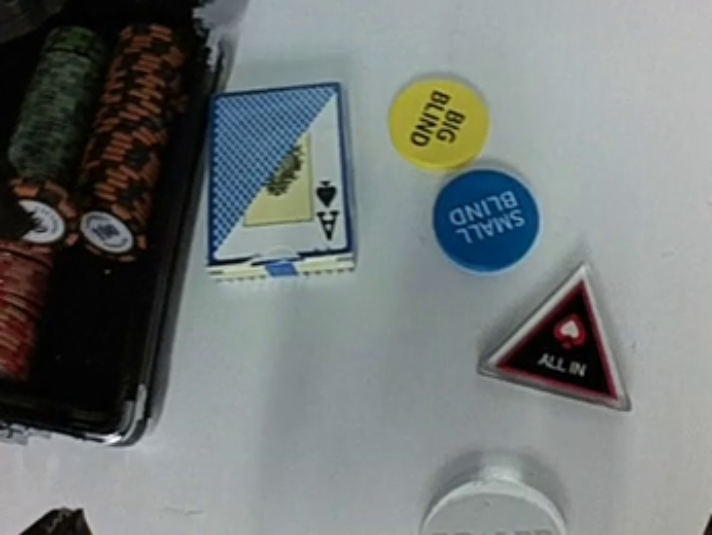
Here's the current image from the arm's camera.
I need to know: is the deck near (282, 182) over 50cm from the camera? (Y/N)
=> N
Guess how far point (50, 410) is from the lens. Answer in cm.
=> 27.3cm
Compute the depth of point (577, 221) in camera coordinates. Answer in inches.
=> 12.9in
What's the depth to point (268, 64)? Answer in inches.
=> 14.4in
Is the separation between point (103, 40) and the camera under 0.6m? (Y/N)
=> Y
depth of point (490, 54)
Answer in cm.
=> 35.9cm
